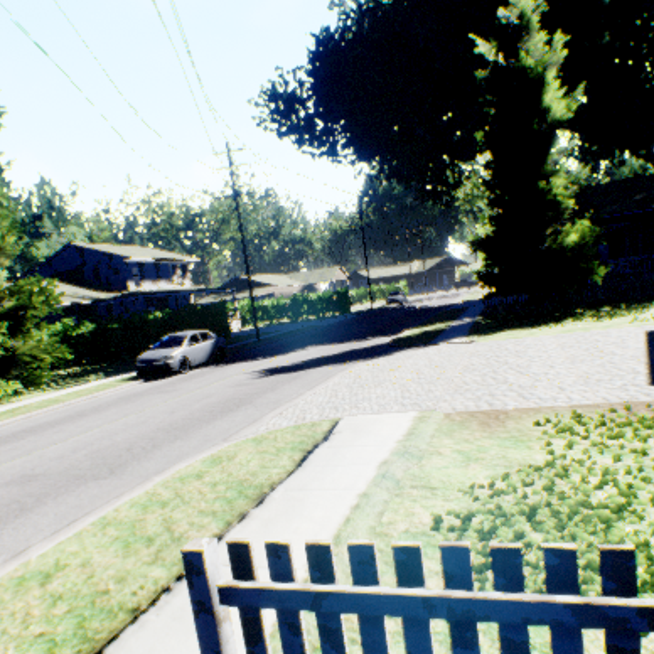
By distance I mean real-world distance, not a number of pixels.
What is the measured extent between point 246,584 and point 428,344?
695 inches

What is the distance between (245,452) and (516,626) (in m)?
6.68

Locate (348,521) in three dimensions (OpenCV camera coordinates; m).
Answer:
(0.21, 1.96, 5.21)

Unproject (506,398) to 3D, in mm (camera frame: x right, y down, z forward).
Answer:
(3360, 1375, 9938)

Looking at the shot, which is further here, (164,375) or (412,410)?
(164,375)

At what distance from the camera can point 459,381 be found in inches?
481

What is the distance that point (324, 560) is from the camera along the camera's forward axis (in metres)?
2.25

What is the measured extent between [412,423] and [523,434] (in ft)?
5.89

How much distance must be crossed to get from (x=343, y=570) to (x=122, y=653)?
1772 mm

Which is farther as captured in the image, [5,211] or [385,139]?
[385,139]

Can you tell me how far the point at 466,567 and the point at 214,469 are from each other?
240 inches

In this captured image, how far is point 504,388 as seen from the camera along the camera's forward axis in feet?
35.5

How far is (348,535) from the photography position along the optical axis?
491 centimetres

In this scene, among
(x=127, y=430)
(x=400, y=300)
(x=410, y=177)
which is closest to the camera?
(x=127, y=430)

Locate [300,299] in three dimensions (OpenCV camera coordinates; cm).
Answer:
(-296, -291, 6310)

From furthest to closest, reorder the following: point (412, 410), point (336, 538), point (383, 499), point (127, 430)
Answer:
point (127, 430), point (412, 410), point (383, 499), point (336, 538)

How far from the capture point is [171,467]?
8.39 meters

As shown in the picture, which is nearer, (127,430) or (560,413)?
(560,413)

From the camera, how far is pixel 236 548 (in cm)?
239

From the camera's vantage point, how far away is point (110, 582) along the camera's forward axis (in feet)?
15.2

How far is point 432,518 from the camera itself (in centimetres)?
517

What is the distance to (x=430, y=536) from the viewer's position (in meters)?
4.87

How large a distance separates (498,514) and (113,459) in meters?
7.02
